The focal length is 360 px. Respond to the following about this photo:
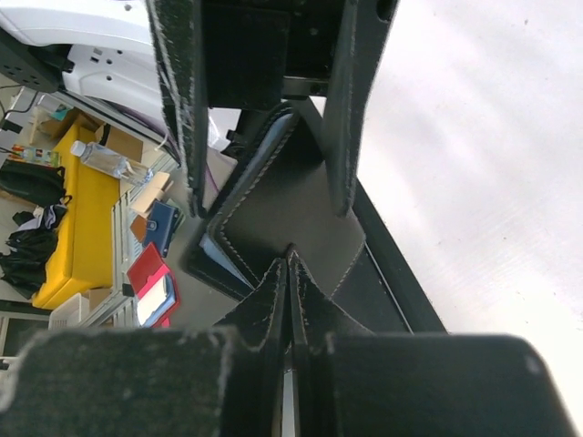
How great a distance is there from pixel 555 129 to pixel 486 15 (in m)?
0.20

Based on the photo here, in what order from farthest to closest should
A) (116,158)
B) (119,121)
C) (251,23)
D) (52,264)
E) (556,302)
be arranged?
(52,264)
(116,158)
(119,121)
(556,302)
(251,23)

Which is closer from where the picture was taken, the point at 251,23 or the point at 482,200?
the point at 251,23

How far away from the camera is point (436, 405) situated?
0.03 meters

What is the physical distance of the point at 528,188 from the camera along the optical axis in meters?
0.37

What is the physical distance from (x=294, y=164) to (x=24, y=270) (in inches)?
104.35

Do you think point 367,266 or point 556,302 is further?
point 367,266

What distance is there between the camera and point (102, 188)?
8.699 feet

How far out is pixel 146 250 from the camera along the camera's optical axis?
72.6 centimetres

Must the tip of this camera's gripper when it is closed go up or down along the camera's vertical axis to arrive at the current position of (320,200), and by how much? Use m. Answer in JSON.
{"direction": "up", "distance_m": 0.028}

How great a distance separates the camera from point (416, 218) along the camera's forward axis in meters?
0.43

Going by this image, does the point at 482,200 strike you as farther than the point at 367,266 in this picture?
No

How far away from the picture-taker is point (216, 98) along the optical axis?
0.18 meters

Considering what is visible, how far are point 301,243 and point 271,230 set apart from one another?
0.070 feet

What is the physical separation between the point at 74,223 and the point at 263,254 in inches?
101.20

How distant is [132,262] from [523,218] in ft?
2.44

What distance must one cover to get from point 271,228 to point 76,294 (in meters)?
2.44

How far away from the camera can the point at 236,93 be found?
7.02 inches

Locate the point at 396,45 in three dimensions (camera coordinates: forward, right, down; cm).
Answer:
(53.7, 15.9, -27.0)

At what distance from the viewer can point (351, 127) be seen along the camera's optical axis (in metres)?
0.14

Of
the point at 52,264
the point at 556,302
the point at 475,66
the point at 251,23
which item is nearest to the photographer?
the point at 251,23

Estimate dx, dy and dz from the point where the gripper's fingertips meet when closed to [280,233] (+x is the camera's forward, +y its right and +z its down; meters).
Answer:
(0.002, -0.004, -0.013)

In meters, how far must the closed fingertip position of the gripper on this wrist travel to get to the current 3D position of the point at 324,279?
0.04

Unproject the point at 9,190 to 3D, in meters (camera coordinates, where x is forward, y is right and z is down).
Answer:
(2.240, -1.802, -0.206)

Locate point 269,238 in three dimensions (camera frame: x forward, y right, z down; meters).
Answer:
(0.146, -0.010, 0.006)

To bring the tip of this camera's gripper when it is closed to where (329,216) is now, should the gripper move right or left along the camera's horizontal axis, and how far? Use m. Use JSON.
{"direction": "right", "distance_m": 0.019}

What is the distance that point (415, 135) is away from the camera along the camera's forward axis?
0.47 m
